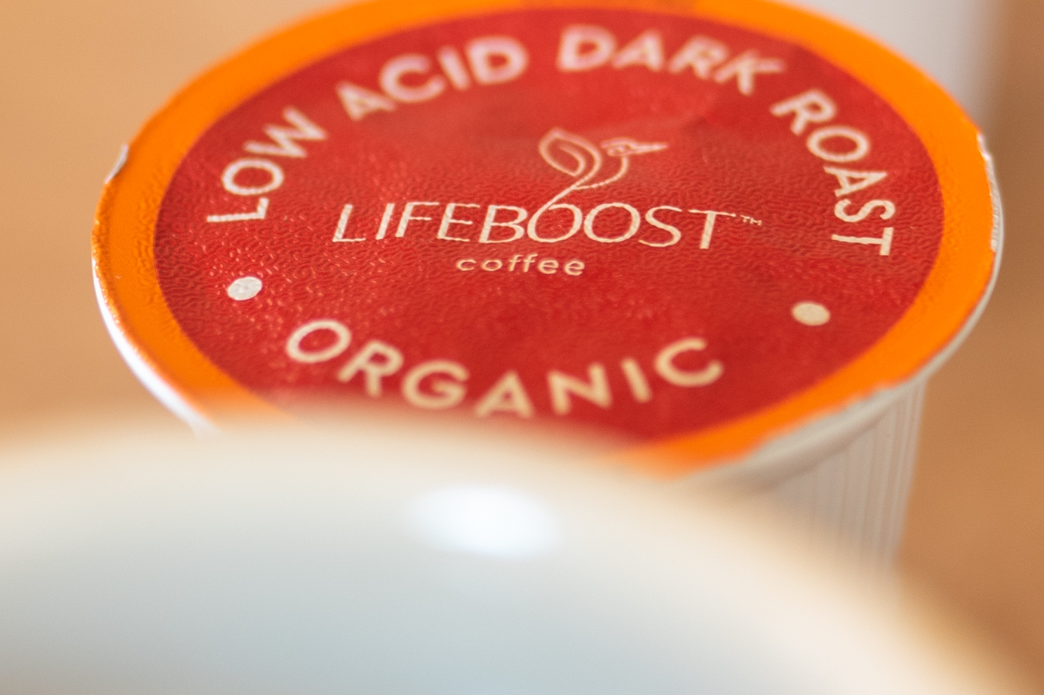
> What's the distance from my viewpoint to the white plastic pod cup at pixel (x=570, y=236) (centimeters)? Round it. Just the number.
30
